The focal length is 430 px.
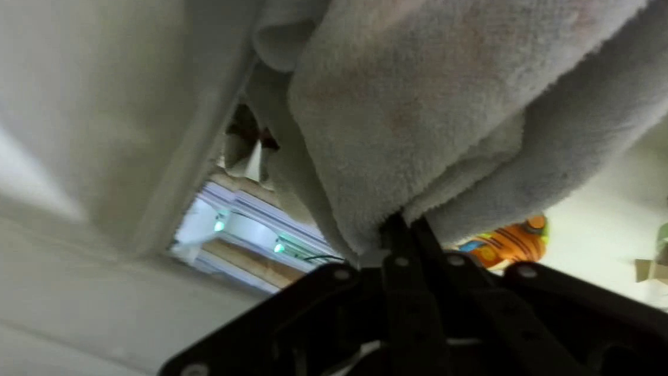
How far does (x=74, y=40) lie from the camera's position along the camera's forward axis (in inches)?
3.26

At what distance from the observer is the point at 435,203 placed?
0.503 ft

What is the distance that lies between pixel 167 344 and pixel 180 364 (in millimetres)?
59

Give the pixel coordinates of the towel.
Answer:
(408, 116)

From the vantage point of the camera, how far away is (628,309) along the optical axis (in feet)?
0.34

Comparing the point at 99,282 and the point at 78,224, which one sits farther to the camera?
the point at 99,282

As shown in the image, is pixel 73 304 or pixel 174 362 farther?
pixel 73 304

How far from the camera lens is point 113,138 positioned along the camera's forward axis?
0.361ft

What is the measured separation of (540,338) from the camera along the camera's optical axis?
0.289ft

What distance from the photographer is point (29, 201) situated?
0.352 ft

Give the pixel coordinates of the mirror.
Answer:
(260, 235)

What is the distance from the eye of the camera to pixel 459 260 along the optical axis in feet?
0.42

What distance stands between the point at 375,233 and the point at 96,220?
90mm

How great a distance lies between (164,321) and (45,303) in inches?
1.37

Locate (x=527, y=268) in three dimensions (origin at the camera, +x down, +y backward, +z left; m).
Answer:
(0.022, -0.121, -0.054)

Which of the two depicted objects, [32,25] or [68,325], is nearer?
[32,25]

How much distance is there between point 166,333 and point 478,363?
98 mm

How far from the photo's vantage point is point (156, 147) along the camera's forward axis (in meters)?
0.14

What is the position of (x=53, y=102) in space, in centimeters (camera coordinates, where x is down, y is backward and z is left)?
(-1.7, -8.3, 5.4)
